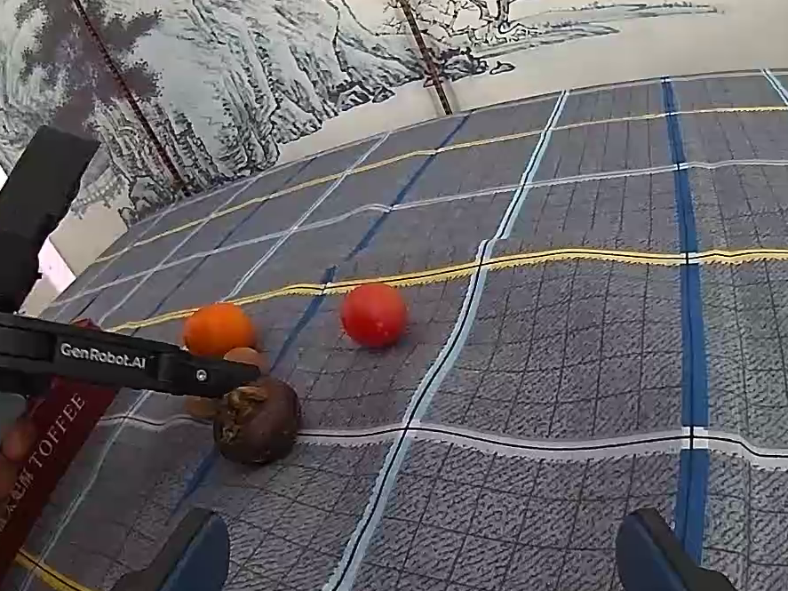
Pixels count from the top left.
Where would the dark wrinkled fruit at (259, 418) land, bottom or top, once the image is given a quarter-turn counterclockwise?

bottom

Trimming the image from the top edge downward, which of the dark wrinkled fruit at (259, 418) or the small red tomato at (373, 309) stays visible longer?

the dark wrinkled fruit

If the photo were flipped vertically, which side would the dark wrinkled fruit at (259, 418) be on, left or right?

left

